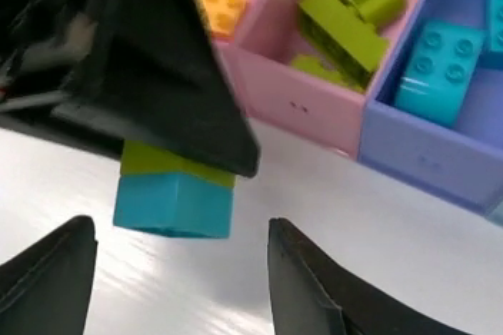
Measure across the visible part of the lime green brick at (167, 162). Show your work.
Actual size ≈ 3.4 cm
Edges: (122, 157), (213, 168)
Size in pixels = sqrt((213 - 122)^2 + (168 - 157)^2) = 92 px
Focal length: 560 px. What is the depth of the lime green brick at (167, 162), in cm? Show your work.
Distance = focal length * actual size / size in pixels = 560 * 3.4 / 92 = 20.7 cm
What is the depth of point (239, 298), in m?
0.314
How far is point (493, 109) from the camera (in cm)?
32.3
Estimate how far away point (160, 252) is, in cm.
33.2
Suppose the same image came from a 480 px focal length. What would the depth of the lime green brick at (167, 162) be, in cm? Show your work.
Distance = focal length * actual size / size in pixels = 480 * 3.4 / 92 = 17.7 cm
